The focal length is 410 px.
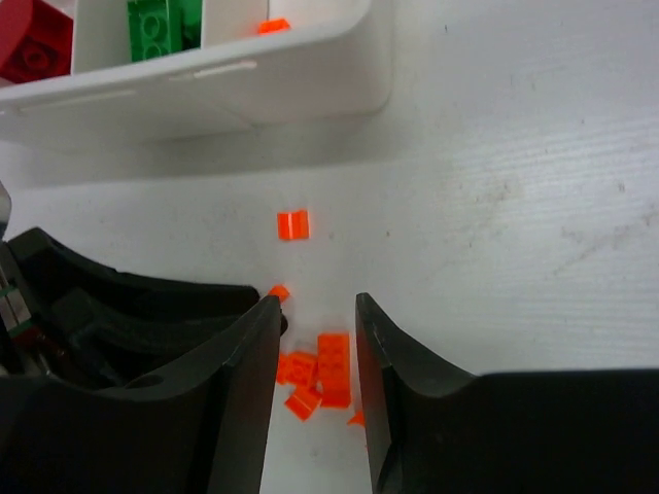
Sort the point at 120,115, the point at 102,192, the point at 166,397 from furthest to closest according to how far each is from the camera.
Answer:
the point at 102,192 > the point at 120,115 > the point at 166,397

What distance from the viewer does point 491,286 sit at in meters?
0.205

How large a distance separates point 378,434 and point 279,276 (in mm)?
169

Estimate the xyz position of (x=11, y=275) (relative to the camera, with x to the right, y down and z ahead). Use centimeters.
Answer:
(-11.7, 0.9, 14.7)

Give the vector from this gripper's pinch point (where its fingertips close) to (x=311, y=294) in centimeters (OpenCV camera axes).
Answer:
(-0.6, 0.7, 8.9)

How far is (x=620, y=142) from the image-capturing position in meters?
0.190

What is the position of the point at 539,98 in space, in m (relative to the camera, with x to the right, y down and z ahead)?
(0.104, -0.076, 0.202)

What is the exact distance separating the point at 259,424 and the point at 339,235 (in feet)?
0.456

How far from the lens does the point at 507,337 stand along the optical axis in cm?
20.2

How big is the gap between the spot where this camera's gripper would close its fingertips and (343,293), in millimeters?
84

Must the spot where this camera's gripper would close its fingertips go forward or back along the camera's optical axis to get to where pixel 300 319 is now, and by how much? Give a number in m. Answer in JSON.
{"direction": "forward", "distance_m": 0.091}

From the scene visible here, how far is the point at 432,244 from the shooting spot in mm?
217

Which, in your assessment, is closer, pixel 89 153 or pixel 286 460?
pixel 286 460

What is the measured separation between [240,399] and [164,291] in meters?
0.128

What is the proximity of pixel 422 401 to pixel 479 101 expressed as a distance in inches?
8.04

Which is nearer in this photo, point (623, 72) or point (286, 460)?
point (623, 72)

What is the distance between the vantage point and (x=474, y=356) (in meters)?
0.206

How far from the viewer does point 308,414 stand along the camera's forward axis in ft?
0.754

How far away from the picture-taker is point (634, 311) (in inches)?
7.25

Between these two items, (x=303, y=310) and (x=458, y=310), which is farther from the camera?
(x=303, y=310)

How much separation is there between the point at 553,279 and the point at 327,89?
14.2cm

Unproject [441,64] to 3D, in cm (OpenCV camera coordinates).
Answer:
(6.0, -10.1, 22.0)

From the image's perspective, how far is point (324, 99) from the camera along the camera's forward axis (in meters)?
0.207

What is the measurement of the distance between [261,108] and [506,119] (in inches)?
5.05

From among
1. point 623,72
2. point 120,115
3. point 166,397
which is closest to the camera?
point 166,397

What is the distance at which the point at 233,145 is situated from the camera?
0.861ft

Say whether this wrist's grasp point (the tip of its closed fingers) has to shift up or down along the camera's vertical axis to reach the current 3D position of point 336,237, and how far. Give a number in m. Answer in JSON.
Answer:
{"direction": "up", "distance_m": 0.027}
